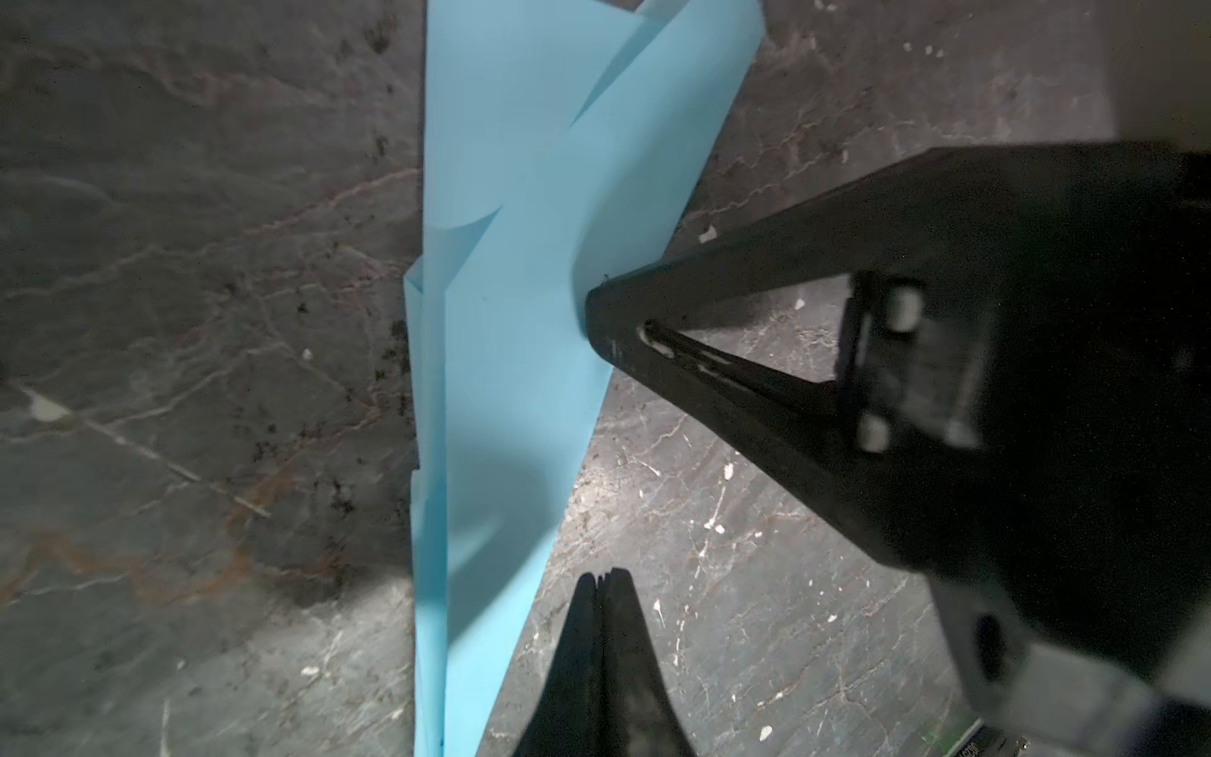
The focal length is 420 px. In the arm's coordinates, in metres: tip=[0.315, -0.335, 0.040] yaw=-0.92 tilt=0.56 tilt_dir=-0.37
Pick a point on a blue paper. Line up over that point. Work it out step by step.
Blue paper: at (578, 96)
Where the gripper would land: (554, 536)
Offset right in the image ≈ 0.006 m
Offset up in the image ≈ 0.106 m
Image right, in the arm's axes = (cos(yaw), sin(yaw)) = (cos(-0.92), sin(-0.92)) = (0.606, -0.796)
Image up, in the arm's axes = (-sin(yaw), cos(yaw)) = (0.796, 0.606)
Move = offset right × image right + offset up × image up = 0.006 × (0.606, -0.796) + 0.106 × (0.796, 0.606) = (0.088, 0.059) m
Target = tip + move = (0.315, -0.335) + (0.088, 0.059) = (0.403, -0.276) m
Distance to move = √(0.088² + 0.059²) = 0.106 m
Lined up already (within 0.02 m)? 0.106 ≥ 0.02, so no
